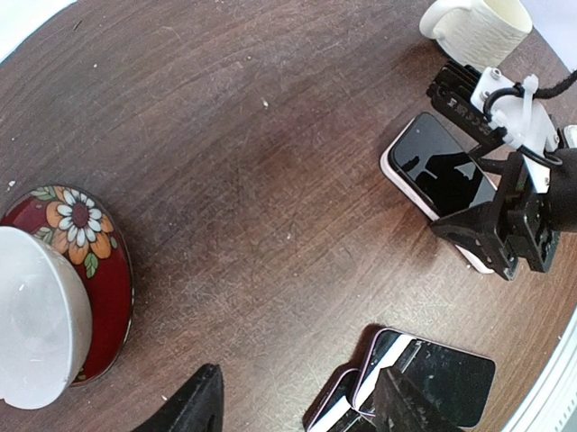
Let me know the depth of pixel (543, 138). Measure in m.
It's about 0.149m away.
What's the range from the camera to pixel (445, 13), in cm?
It's roughly 22.6cm from the lens.
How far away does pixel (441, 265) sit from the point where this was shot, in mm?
Its depth is about 242mm.
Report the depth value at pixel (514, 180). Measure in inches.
6.3in or so.
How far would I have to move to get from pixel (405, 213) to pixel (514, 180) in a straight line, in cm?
My estimate is 9.9cm.
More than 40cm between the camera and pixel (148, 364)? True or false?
false
